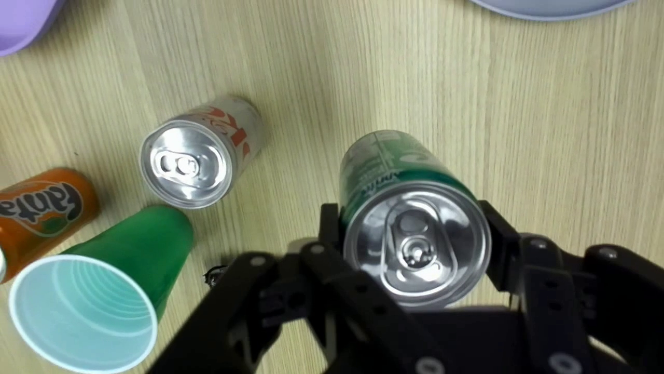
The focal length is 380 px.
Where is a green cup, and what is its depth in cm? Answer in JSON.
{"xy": [135, 241], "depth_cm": 26.9}
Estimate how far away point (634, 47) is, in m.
0.294
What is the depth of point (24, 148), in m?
0.331
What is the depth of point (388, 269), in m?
0.139
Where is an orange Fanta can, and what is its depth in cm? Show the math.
Location: (46, 202)
Edge pixels: (13, 185), (56, 245)
Apparent size = √((56 − 13)² + (245 − 185)²) = 74 px
Real size ≈ 5.3 cm
Depth = focal length × real size ÷ apparent size = 380 × 5.3 ÷ 74 = 27.2 cm
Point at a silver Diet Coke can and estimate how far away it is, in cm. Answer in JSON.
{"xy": [187, 164], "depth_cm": 22.0}
